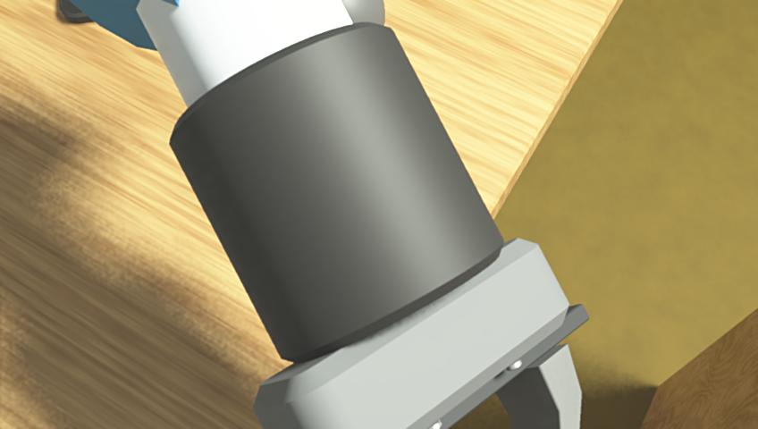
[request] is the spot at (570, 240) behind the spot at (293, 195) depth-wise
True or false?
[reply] true
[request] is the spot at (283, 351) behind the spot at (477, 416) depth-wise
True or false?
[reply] false
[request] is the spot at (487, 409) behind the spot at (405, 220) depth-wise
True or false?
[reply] true
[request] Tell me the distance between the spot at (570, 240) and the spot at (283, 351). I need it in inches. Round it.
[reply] 40 in
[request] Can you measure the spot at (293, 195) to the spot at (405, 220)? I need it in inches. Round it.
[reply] 1 in
